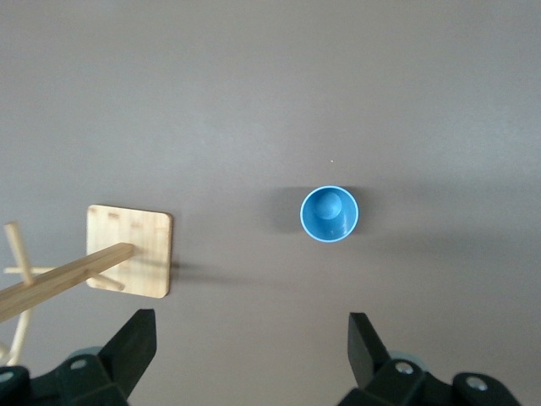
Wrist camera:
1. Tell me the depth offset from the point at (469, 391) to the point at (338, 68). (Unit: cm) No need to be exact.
It's 43 cm deeper.
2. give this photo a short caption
a blue cup and a wooden peg rack on a grey surface, with a black gripper nearby.
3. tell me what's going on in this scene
a blue cup sits on a plain grey surface, seen from above. to the left is a wooden rack with pegs and a square base. two black gripper fingers poke in along the bottom edge.
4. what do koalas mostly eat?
koalas mostly eat eucalyptus leaves.
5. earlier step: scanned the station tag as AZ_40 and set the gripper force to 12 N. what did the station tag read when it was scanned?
it read AZ_40
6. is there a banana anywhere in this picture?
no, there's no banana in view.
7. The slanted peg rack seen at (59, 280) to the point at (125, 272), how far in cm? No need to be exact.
Estimated: 19 cm.
